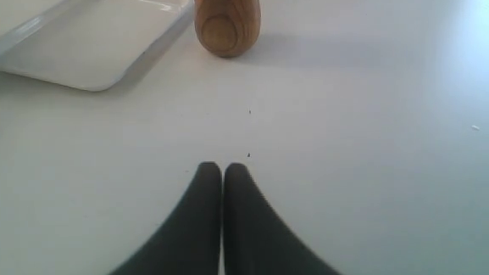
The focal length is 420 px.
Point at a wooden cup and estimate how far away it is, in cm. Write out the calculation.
Pixel: (228, 12)
Edges: (195, 15), (260, 15)
Size in pixels = 260 - 195 = 65 px
Physical size: about 7.2 cm
Depth = focal length * physical size / size in pixels = 420 * 7.2 / 65 = 46.5 cm
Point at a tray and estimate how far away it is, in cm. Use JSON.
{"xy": [80, 44], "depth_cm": 52.3}
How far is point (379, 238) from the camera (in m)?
0.282
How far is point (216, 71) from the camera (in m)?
0.461
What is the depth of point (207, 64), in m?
0.474
